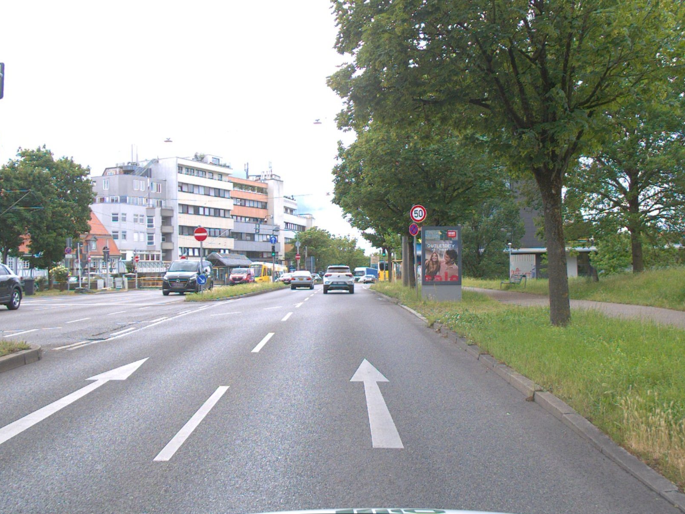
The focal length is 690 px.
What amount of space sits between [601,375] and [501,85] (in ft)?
19.4

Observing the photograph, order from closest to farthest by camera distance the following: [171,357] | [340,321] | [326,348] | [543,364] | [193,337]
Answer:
[543,364], [171,357], [326,348], [193,337], [340,321]

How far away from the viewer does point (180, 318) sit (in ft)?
60.0

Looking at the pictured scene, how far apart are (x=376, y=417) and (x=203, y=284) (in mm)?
23968

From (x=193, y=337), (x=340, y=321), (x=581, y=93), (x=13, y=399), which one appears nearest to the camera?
(x=13, y=399)

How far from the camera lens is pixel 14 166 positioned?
50588 millimetres

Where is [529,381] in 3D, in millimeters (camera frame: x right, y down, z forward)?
(2149, 1358, 7922)

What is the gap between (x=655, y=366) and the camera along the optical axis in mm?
7186

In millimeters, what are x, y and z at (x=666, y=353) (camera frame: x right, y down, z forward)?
(4037, 1143, 8558)

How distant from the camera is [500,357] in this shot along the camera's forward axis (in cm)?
964

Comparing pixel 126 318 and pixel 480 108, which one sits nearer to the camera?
pixel 480 108

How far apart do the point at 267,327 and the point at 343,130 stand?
447cm

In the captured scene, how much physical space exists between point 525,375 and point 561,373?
62 centimetres

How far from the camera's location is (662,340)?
945 centimetres

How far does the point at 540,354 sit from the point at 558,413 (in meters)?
2.18

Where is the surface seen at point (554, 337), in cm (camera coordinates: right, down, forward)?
(309, 111, 1005)

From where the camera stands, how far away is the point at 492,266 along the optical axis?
7029 cm

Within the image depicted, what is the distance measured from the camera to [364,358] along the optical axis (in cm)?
1050

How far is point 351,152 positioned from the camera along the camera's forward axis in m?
34.0

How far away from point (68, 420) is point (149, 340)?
6.55 metres

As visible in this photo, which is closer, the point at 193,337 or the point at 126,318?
the point at 193,337

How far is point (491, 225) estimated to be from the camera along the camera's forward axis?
235ft

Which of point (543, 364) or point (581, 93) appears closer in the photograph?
point (543, 364)
